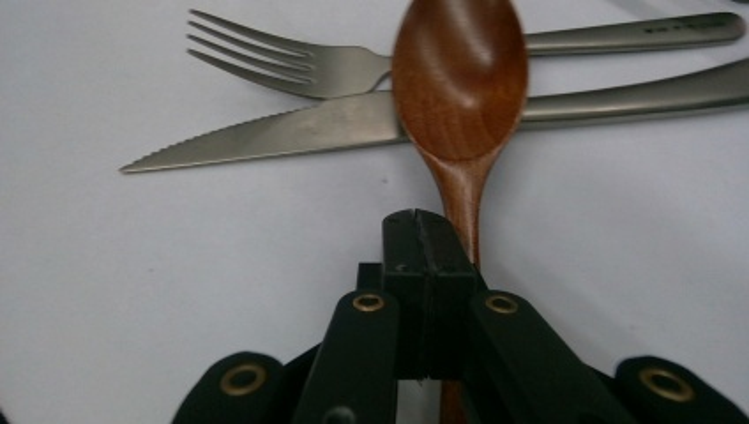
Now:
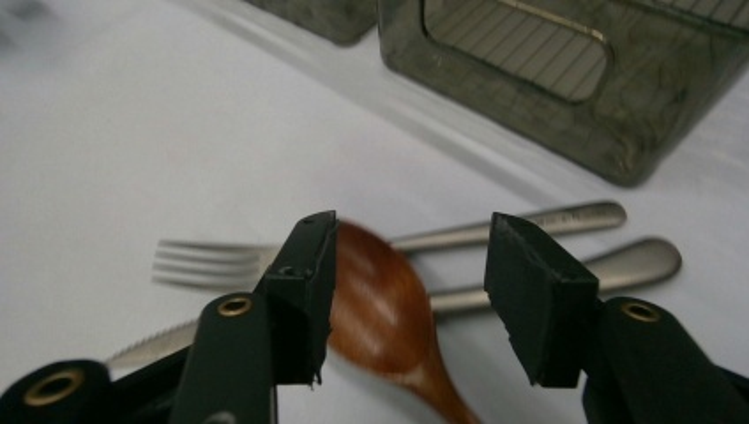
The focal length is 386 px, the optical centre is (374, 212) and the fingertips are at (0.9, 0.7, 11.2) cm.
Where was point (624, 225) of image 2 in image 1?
[741, 39]
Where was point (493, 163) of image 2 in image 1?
out of view
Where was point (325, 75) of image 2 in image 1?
out of view
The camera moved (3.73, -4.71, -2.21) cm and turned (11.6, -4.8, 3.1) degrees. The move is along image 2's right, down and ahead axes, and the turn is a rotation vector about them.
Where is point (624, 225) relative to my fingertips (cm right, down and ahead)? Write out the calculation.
In image 1: (741, 39)
Lens distortion: small
Corrected for the turn = (741, 39) rotated by (-11.6, 4.8, -3.1) degrees = (768, 96)
Disparity in x = 768 - 624 = 144 px
Pixels from centre = 768 - 374 = 394 px
Depth = (focal length * move right - pixels from centre * move ahead) / disparity = (386 * 3.73 - 394 * (-2.21)) / 144 = (1439.78 - (-870.74)) / 144 = 2310.52 / 144 = 16.0 cm
Right of the camera = (x - centre x) * depth / focal length = (624 - 374) * 16.0 / 386 = 10.4 cm
Down from the camera = (y - centre y) * depth / focal length = (225 - 212) * 16.0 / 386 = 0.5 cm
From the fingertips = (right, down, depth) - fingertips = (10.4, 0.5, 16.0) - (0.9, 0.7, 11.2) = (9.5, -0.2, 4.8) cm
Between the fingers? no
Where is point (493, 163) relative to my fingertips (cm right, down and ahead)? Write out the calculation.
In image 1: out of view, so can't triangulate
Depth ≈ 18.3 cm
Right of the camera = (x - centre x) * depth / focal length = (493 - 374) * 18.3 / 386 = 5.6 cm
Down from the camera = (y - centre y) * depth / focal length = (163 - 212) * 18.3 / 386 = -2.3 cm
From the fingertips = (right, down, depth) - fingertips = (5.6, -2.3, 18.3) - (0.9, 0.7, 11.2) = (4.7, -3.0, 7.1) cm
Between the fingers? no
